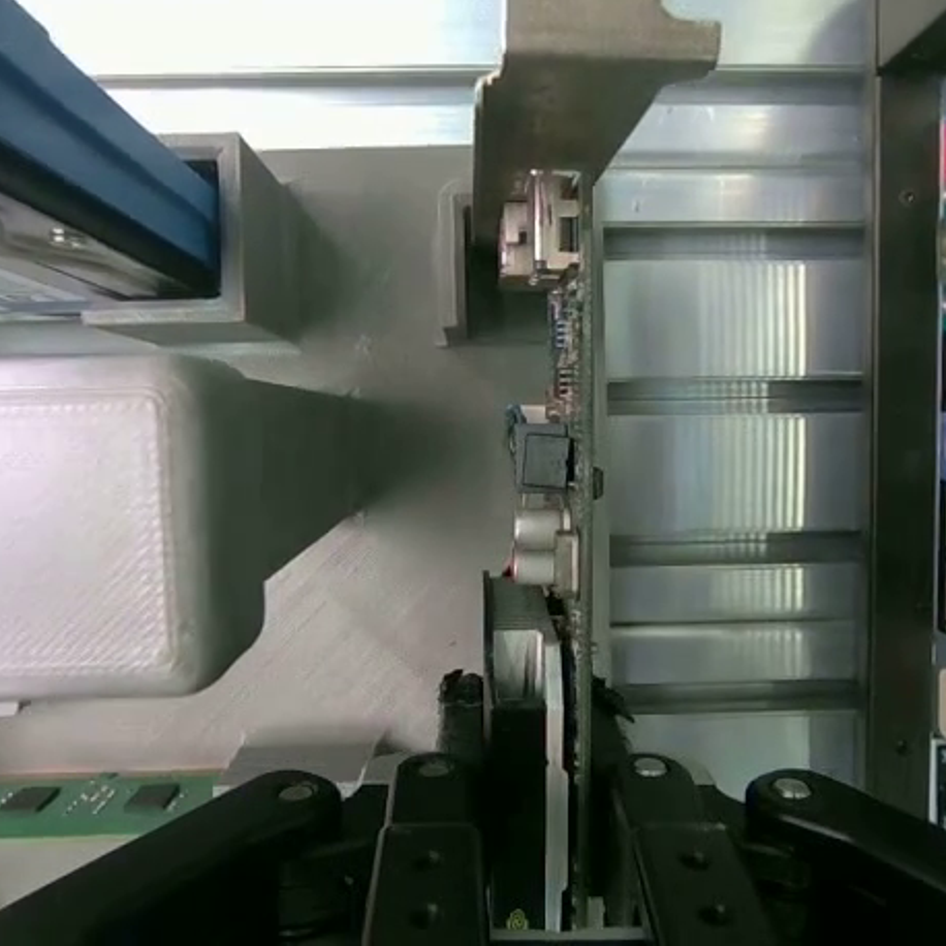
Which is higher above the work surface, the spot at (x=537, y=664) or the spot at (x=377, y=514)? the spot at (x=537, y=664)
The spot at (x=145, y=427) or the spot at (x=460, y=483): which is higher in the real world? the spot at (x=145, y=427)
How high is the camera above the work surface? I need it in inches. 8.1 inches
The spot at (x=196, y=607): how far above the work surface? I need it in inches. 5.5 inches
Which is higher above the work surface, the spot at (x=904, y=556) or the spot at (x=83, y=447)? the spot at (x=83, y=447)
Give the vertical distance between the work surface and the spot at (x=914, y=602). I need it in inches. 0.8 inches
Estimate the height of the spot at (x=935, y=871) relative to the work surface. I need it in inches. 5.0 inches
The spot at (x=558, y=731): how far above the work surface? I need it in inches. 3.7 inches
